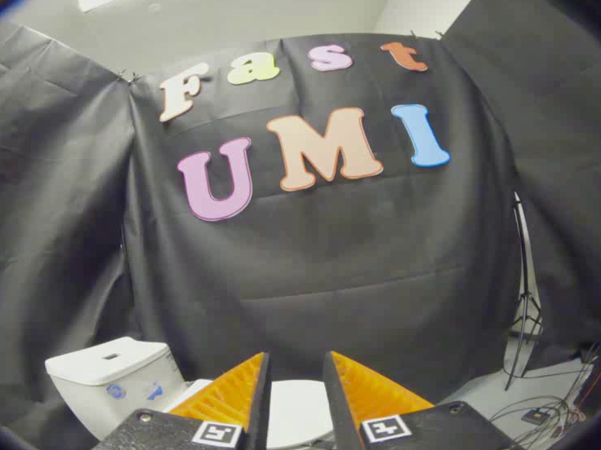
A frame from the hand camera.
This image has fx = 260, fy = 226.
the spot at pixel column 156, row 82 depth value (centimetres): 109.5
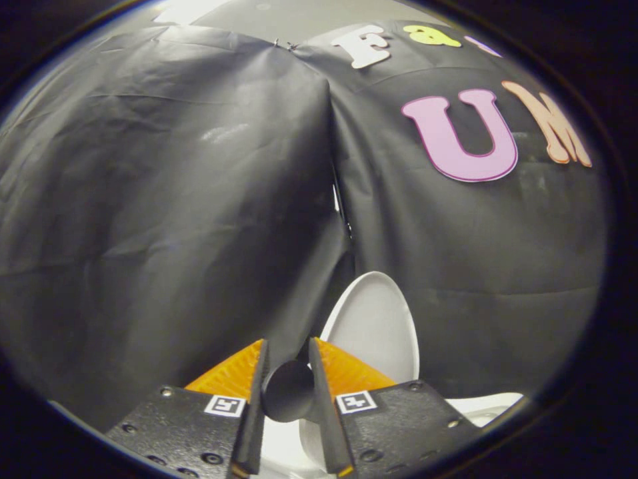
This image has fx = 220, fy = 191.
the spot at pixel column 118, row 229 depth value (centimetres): 22.5
